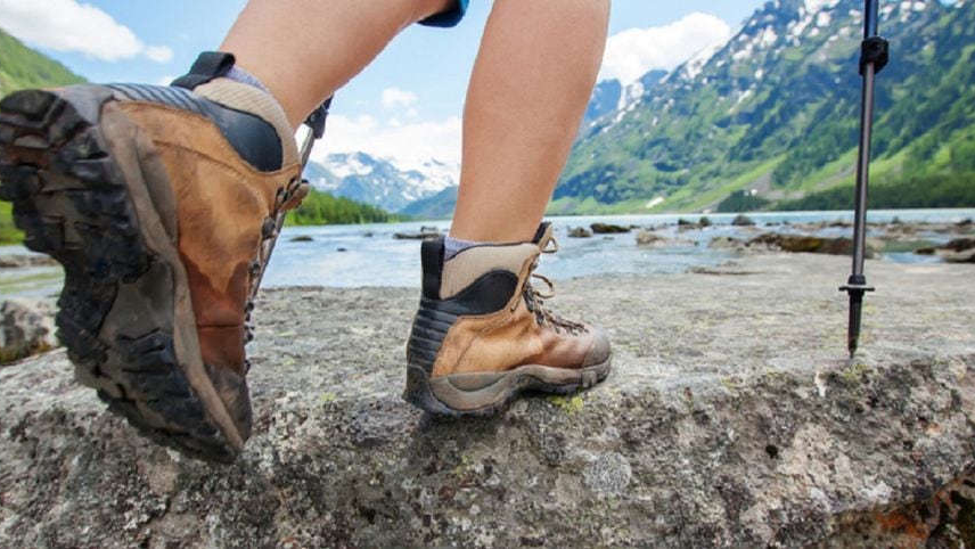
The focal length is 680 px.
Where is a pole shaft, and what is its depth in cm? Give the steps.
Position in the image: (862, 175)
Edge pixels: (858, 273), (870, 64)
Apparent size = √((870 − 858)² + (273 − 64)²) = 209 px
Physical size ≈ 25.7 cm
Distance from the camera = focal length × physical size / apparent size = 680 × 25.7 / 209 = 83.6 cm
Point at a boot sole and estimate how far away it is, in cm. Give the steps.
Position in the image: (111, 263)
Edge pixels: (33, 90), (196, 456)
Apparent size = √((196 − 33)² + (456 − 90)²) = 401 px
Physical size ≈ 28.6 cm
Distance from the camera = focal length × physical size / apparent size = 680 × 28.6 / 401 = 48.5 cm
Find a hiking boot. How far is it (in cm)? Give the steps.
Position in the image: (155, 238)
Edge pixels: (125, 87), (196, 456)
Apparent size = √((196 − 125)² + (456 − 87)²) = 376 px
Physical size ≈ 28.0 cm
Distance from the camera = focal length × physical size / apparent size = 680 × 28.0 / 376 = 50.6 cm
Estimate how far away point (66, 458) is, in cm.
67.3
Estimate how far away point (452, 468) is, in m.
0.665
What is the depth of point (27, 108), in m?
0.442
